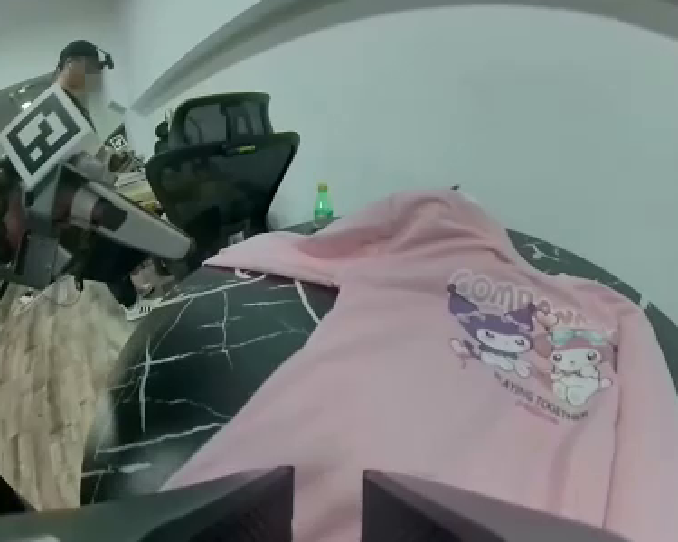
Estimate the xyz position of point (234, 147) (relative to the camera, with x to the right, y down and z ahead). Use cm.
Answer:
(-30.4, -37.7, 78.1)

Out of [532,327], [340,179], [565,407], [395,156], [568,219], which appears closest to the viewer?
[565,407]

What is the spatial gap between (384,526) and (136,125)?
3.842 meters

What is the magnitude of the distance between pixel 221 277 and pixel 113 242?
17.7 centimetres

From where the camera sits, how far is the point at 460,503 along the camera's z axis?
5.9cm

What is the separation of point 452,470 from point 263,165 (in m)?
0.984

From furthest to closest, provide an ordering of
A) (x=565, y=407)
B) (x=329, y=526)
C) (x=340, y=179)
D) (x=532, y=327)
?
(x=340, y=179) → (x=532, y=327) → (x=565, y=407) → (x=329, y=526)

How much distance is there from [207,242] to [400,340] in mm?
997

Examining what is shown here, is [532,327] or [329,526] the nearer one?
[329,526]

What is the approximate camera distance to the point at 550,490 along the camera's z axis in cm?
10.9

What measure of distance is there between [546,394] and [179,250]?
33.5 cm

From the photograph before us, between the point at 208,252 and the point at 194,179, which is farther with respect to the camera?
the point at 208,252

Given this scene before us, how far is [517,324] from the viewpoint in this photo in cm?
26.1

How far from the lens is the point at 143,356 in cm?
22.8

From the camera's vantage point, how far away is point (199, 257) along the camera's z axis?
1044 millimetres

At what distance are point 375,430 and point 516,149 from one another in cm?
86.7

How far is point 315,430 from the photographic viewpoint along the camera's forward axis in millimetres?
148

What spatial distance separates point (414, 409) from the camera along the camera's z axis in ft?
0.546

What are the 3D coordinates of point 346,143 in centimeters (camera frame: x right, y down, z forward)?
(2.9, -51.5, 109.6)

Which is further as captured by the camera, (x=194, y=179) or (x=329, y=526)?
(x=194, y=179)

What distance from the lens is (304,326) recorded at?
0.883 ft

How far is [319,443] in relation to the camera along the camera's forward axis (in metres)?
0.140

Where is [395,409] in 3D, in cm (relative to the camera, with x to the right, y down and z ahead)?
(3.9, 9.3, 16.6)
